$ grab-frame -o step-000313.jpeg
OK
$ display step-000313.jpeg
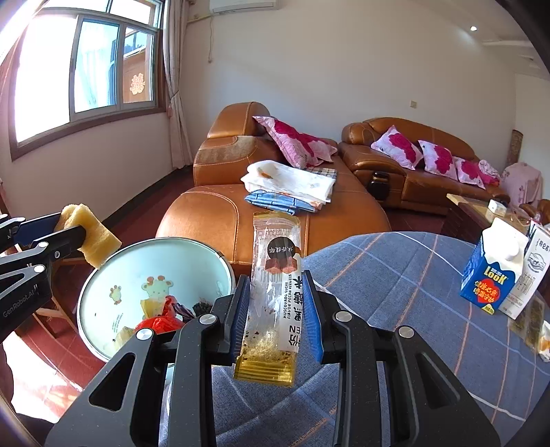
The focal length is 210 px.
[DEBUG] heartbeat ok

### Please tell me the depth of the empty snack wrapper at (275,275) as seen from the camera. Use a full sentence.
Measured from the camera, the empty snack wrapper at (275,275) is 11.8 cm away.

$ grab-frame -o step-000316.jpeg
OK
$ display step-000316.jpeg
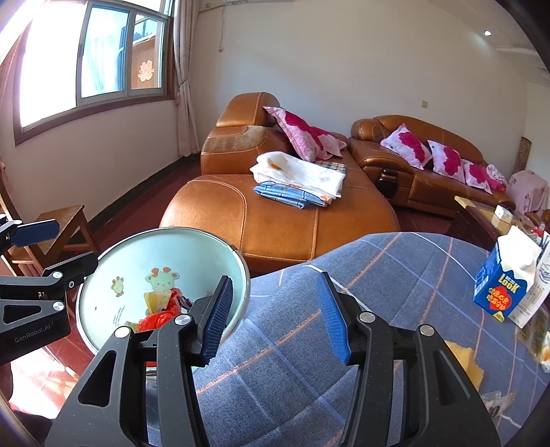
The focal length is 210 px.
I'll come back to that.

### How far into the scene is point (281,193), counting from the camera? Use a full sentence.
Along the camera's viewing axis, point (281,193) is 81.0 cm out.

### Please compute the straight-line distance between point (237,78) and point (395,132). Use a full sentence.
Taking depth into account, point (237,78) and point (395,132) are 185.4 cm apart.

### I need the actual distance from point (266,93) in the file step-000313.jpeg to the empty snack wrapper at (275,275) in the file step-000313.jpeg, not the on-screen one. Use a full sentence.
A string stretched from point (266,93) in the file step-000313.jpeg to the empty snack wrapper at (275,275) in the file step-000313.jpeg would measure 252.7 cm.

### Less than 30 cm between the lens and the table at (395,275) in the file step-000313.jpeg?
yes

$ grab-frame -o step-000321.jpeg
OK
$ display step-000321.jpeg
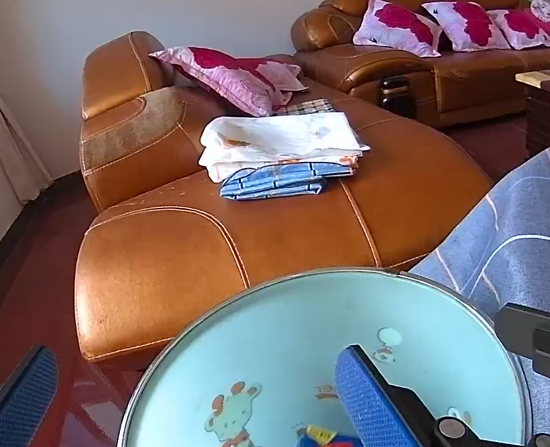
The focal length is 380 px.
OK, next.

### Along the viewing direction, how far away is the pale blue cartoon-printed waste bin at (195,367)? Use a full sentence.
The photo places the pale blue cartoon-printed waste bin at (195,367) at a depth of 23.9 cm.

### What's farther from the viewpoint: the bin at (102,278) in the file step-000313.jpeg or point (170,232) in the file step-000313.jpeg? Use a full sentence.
Checking the bin at (102,278) in the file step-000313.jpeg against point (170,232) in the file step-000313.jpeg, the farther from the camera turns out to be point (170,232) in the file step-000313.jpeg.

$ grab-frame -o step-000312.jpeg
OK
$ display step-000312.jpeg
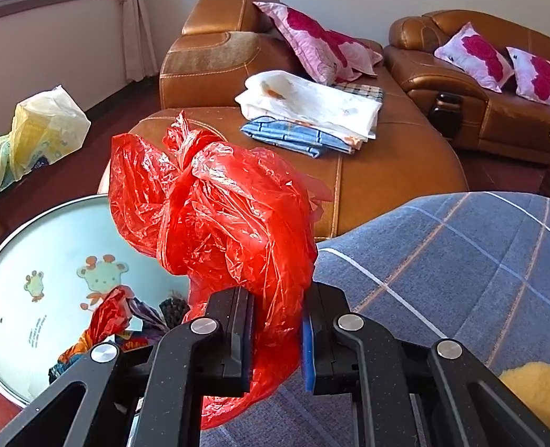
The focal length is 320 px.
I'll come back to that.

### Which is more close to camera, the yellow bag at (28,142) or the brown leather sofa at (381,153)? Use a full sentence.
Looking at the yellow bag at (28,142) and the brown leather sofa at (381,153), what sits nearer the lens is the yellow bag.

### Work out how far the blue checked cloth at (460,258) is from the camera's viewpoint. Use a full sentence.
From where the picture was taken, the blue checked cloth at (460,258) is about 21.7 cm away.

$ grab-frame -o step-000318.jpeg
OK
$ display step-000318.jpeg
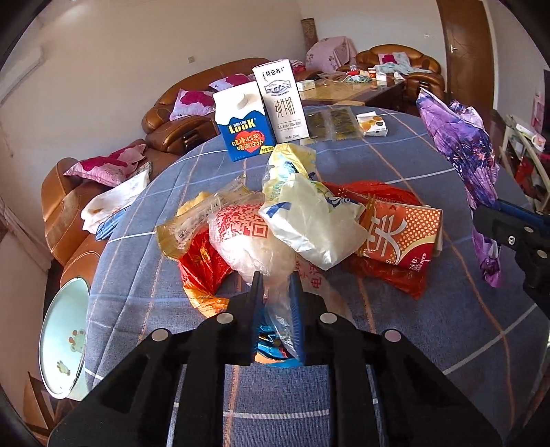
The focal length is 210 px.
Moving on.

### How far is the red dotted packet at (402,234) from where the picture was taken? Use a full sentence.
The red dotted packet at (402,234) lies at roughly 11.8 cm from the camera.

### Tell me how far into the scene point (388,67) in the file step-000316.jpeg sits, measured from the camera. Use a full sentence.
The range from the camera to point (388,67) in the file step-000316.jpeg is 167.5 cm.

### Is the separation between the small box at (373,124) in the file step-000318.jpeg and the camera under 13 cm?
no

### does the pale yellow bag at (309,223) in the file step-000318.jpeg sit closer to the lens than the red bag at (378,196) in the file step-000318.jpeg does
yes

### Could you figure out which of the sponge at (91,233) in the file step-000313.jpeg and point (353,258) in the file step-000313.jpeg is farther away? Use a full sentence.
Of the sponge at (91,233) in the file step-000313.jpeg and point (353,258) in the file step-000313.jpeg, the more remote from the camera is point (353,258) in the file step-000313.jpeg.

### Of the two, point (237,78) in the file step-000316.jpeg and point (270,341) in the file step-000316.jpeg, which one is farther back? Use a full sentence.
Between point (237,78) in the file step-000316.jpeg and point (270,341) in the file step-000316.jpeg, the one lying at greater depth is point (237,78) in the file step-000316.jpeg.

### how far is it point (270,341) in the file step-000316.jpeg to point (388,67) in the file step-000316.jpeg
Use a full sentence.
As the crow flies, point (270,341) in the file step-000316.jpeg to point (388,67) in the file step-000316.jpeg is 282.7 cm.

